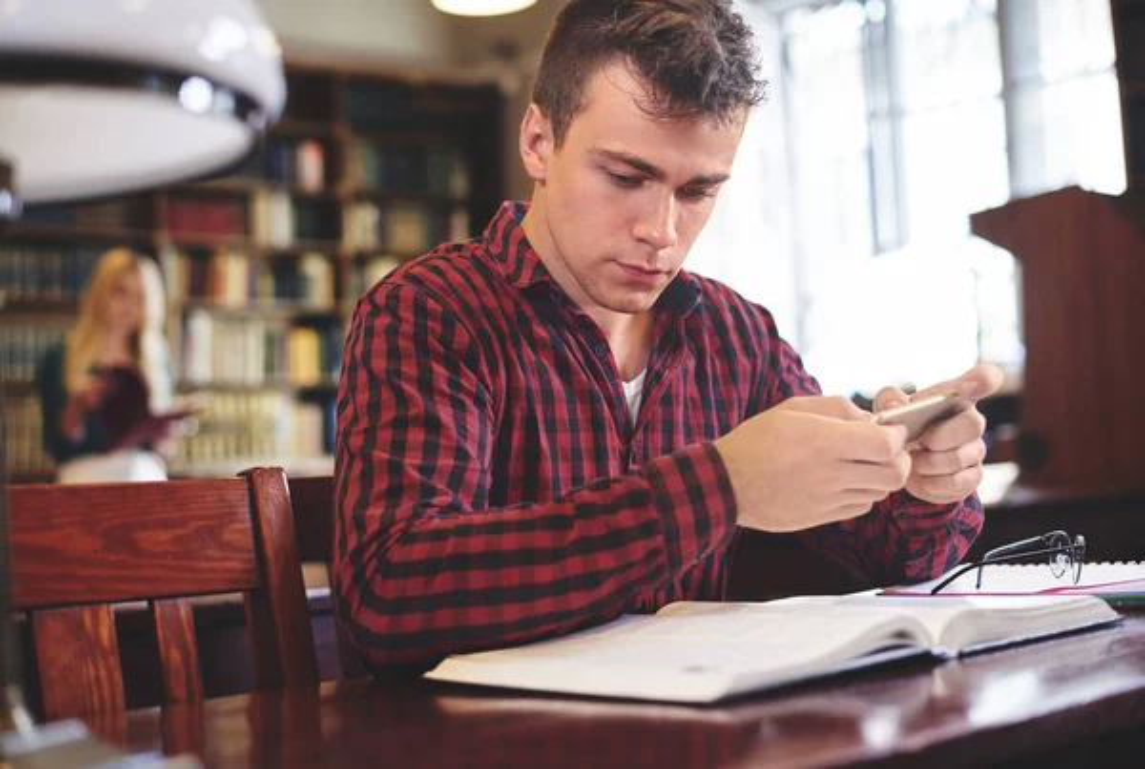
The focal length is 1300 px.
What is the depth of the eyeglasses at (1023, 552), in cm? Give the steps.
Edge pixels: (930, 589), (1080, 577)
Real size: about 13.8 cm
Apparent size = sqrt((1080 - 930)^2 + (589 - 577)^2) = 150 px
Depth = focal length * real size / apparent size = 1300 * 13.8 / 150 = 119.6 cm
